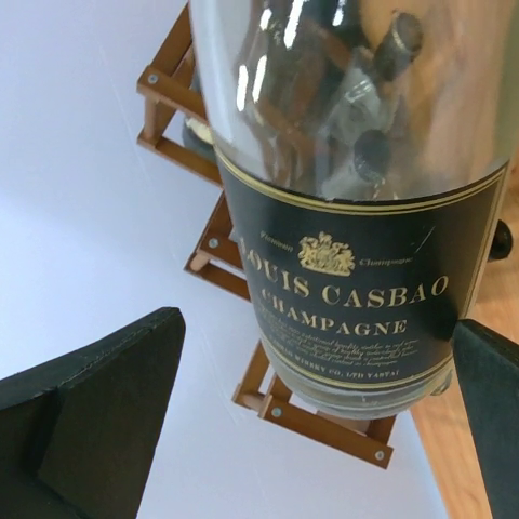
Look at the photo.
The sideways correction needed to align the end effector with the dark cap seen at x=373, y=146 is 12 mm to the right.
In camera coordinates, the dark cap seen at x=373, y=146 has a depth of 98 mm.
